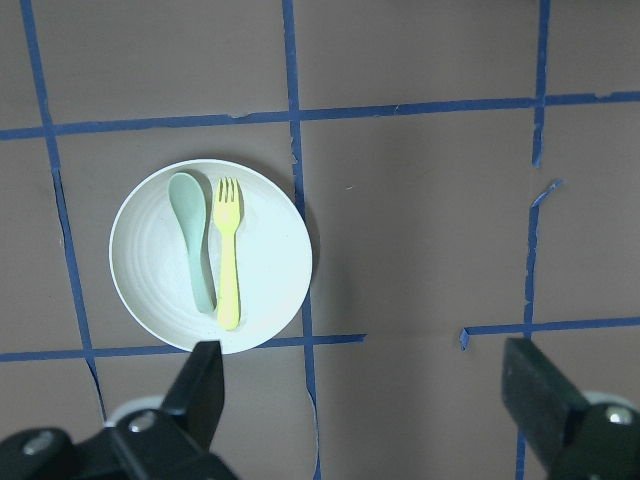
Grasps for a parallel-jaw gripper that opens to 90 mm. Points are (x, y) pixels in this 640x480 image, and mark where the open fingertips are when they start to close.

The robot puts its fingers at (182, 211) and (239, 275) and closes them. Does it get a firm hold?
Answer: No

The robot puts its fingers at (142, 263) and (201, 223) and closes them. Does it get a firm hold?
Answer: No

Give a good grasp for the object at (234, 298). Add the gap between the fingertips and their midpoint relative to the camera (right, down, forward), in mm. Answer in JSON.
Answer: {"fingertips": [[177, 247], [246, 253]], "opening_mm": 70, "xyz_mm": [-119, 13, 479]}

